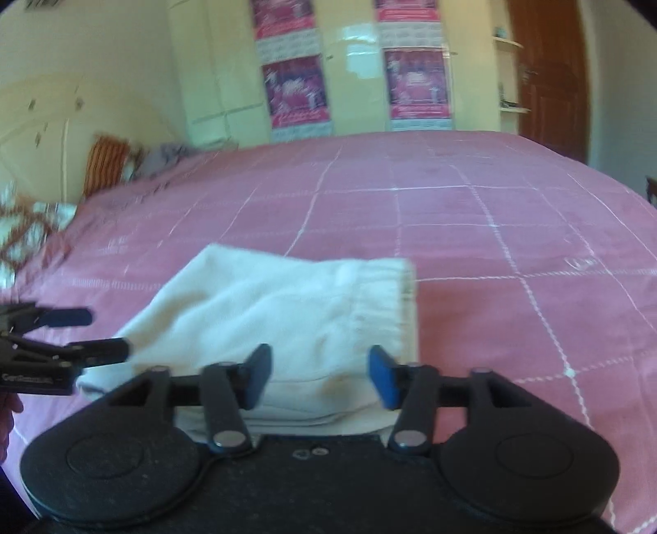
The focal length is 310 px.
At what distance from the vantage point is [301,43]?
4.765ft

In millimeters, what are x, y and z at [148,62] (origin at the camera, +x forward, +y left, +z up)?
(1267, 1050, 1306)

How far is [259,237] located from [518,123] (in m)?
2.458

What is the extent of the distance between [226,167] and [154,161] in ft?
1.425

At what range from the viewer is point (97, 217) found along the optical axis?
2.507 ft

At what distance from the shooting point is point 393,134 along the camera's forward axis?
3.741 ft

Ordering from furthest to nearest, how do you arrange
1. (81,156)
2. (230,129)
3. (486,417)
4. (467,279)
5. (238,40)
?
(230,129) > (238,40) > (81,156) > (467,279) > (486,417)

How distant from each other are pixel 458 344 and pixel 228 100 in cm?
204.9

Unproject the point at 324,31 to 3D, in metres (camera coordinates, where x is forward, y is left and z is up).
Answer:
(1.394, -0.013, 1.488)

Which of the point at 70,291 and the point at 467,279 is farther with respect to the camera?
the point at 70,291

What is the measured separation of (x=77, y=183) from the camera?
94.7cm

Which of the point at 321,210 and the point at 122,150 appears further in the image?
the point at 122,150

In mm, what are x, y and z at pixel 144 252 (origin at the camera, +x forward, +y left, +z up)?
(532, 351, 54)

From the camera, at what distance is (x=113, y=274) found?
471 mm

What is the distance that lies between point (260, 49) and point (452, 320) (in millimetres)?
1979

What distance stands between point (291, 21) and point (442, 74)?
3.210 feet

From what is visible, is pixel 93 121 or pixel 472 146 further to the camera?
pixel 93 121

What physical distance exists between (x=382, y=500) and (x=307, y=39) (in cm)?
203.9

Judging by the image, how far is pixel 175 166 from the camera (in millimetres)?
1208

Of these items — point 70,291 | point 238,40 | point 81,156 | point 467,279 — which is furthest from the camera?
point 238,40

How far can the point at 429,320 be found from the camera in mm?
267

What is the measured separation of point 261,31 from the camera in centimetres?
140.8

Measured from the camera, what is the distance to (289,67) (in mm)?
1552
